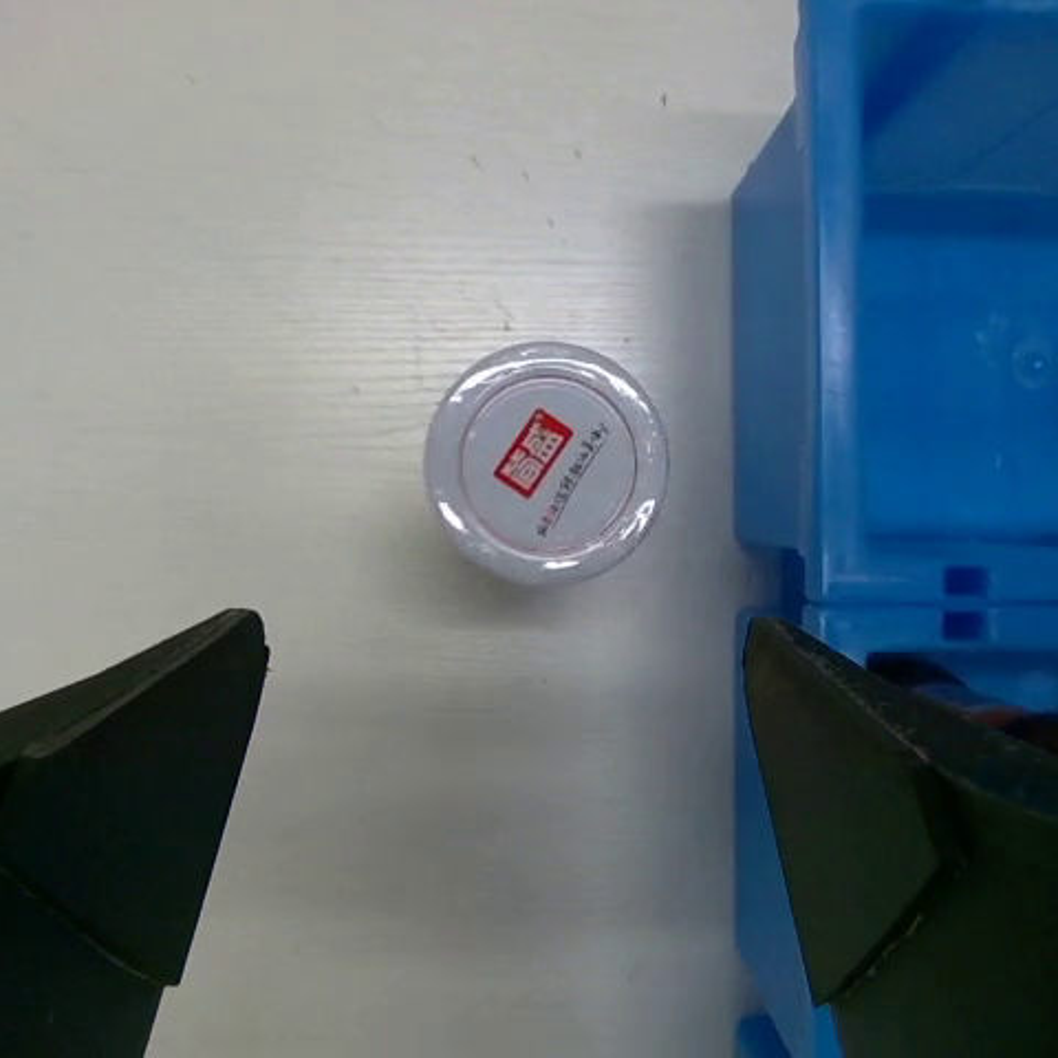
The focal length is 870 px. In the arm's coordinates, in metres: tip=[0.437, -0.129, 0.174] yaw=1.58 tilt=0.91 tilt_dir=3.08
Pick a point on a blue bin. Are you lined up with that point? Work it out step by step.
Blue bin: at (979, 164)
Where the gripper would land, going straight down: (479, 594)
Offset right in the picture ≈ 0.166 m
Offset up in the picture ≈ 0.144 m
Picture right, in the arm's axes = (cos(yaw), sin(yaw)) = (cos(1.58), sin(1.58)) = (-0.009, 1.000)
Picture up, in the arm's axes = (-sin(yaw), cos(yaw)) = (-1.000, -0.009)
Move = offset right · picture right + offset up · picture up = 0.166 · (-0.009, 1.000) + 0.144 · (-1.000, -0.009) = (-0.145, 0.165) m
New position = tip + move = (0.437, -0.129) + (-0.145, 0.165) = (0.292, 0.036) m
Distance to move = √((-0.145)² + 0.165²) = 0.220 m
Lined up (within 0.02 m)? 0.220 ≥ 0.02, so no
